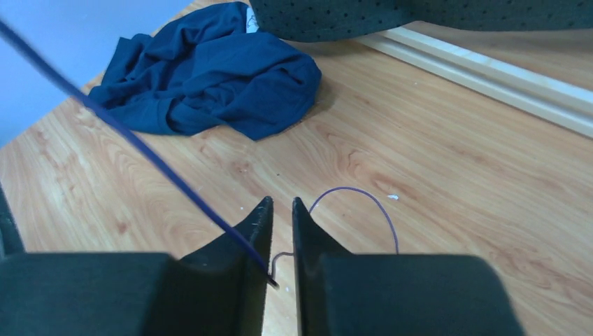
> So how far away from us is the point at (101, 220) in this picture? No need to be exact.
0.40 m.
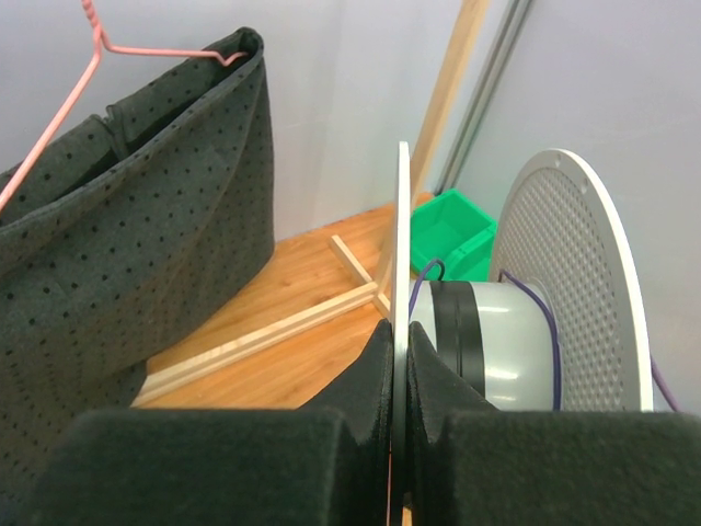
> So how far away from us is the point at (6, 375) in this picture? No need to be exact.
0.35 m.
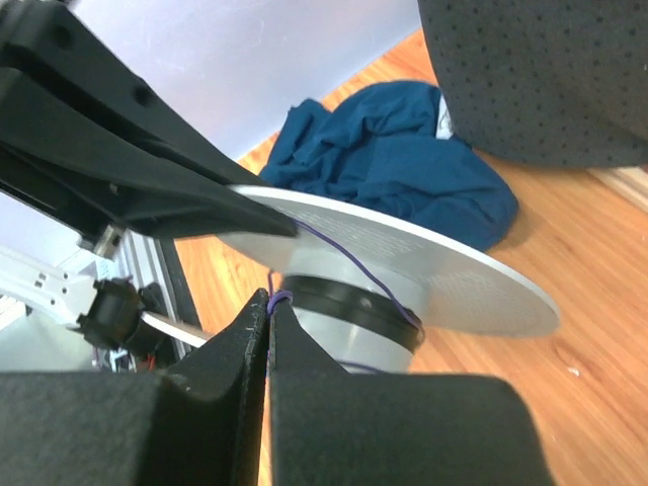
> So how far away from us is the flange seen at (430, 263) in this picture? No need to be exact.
0.18 m.
